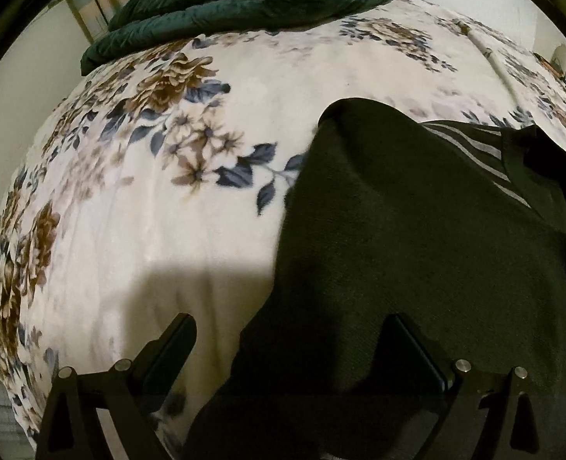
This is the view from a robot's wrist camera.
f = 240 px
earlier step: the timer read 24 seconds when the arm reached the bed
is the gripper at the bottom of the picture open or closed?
open
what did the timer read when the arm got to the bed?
the timer read 24 seconds.
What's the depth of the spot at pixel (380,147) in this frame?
About 13.5 centimetres.
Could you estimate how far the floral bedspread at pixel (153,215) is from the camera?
About 15.8 centimetres.
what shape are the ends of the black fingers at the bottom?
rounded and tapered
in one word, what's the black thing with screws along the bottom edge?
gripper
